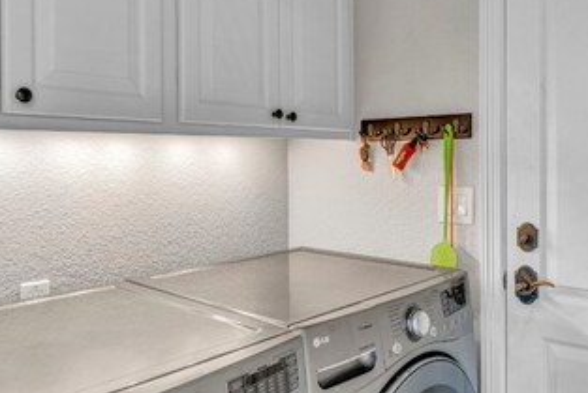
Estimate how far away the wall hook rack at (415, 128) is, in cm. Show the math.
Edges: (359, 129), (472, 125)
Actual size ≈ 36.1 cm
Size in the image = sqrt((472 - 359)^2 + (129 - 125)^2) = 113 px
Focal length ≈ 560 px
Depth = focal length * actual size / size in the image = 560 * 36.1 / 113 = 178.9 cm
